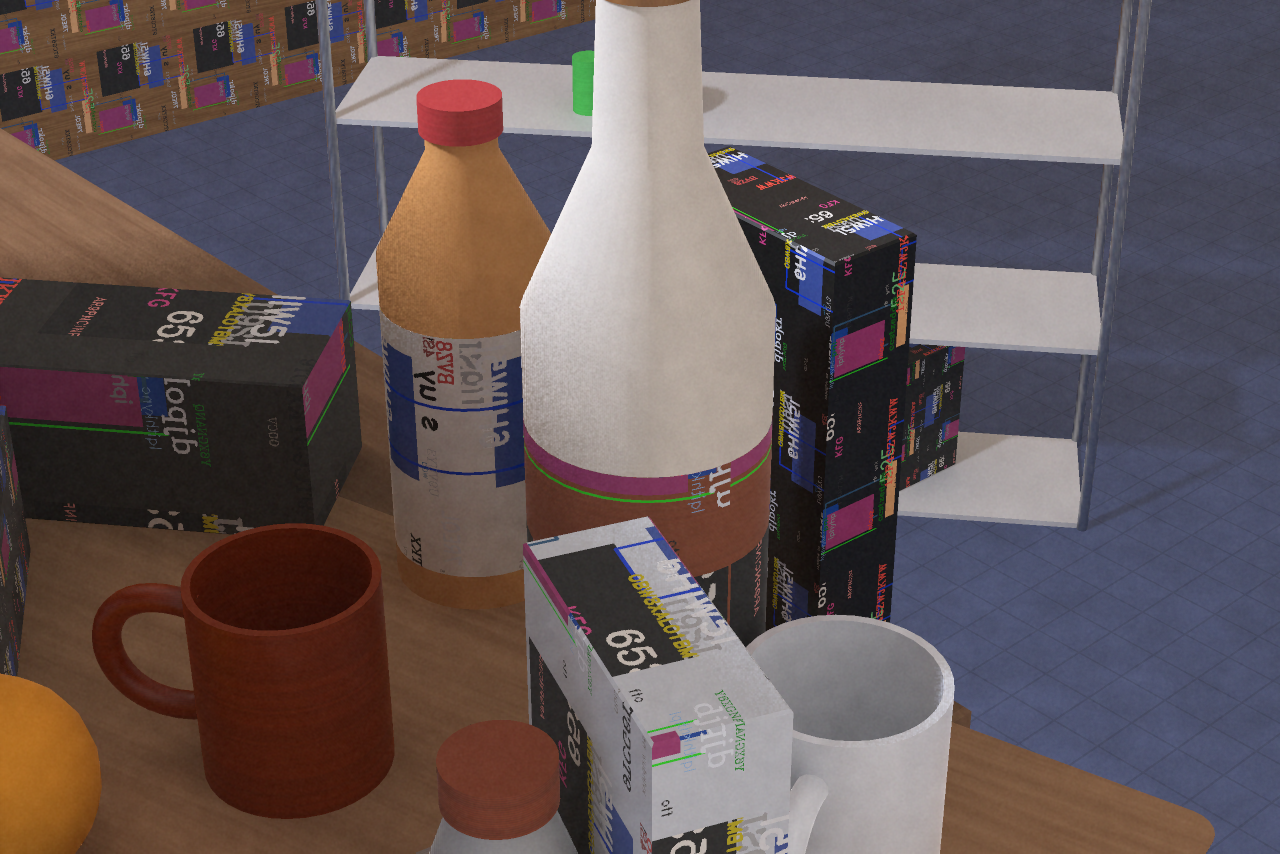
### Along the viewing direction, how far away is the bottle near (x=458, y=353)?
30.6 in

### I'd like to know which is nearer the camera: the mug near (x=275, y=688) or the point at (x=150, y=273).
The mug near (x=275, y=688)

### Not the pixel distance, the real one: how far is the point at (x=199, y=660) from the bottle near (x=458, y=353)?
5.7 in

### Tell me whether the point at (x=199, y=660) is closer to the camera than the point at (x=637, y=232).
No

### The mug near (x=275, y=688) and the point at (x=958, y=241): distance?
93.7 in

